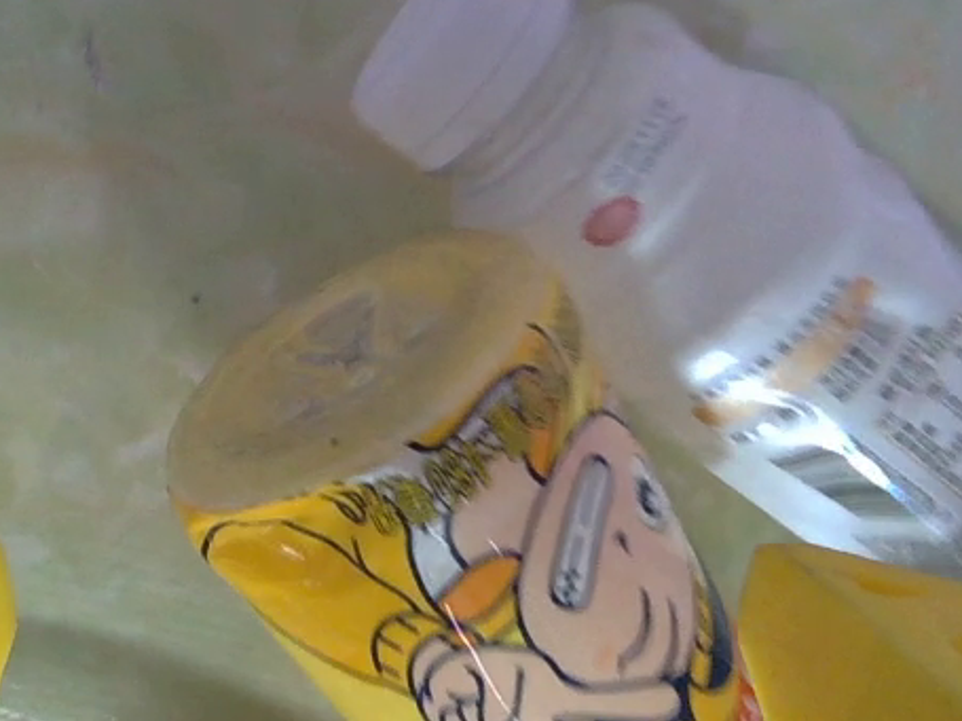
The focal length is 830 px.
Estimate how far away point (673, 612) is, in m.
0.119
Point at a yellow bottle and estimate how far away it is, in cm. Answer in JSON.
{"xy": [451, 506], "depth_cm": 9.8}
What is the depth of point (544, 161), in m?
0.131
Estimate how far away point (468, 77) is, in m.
0.130
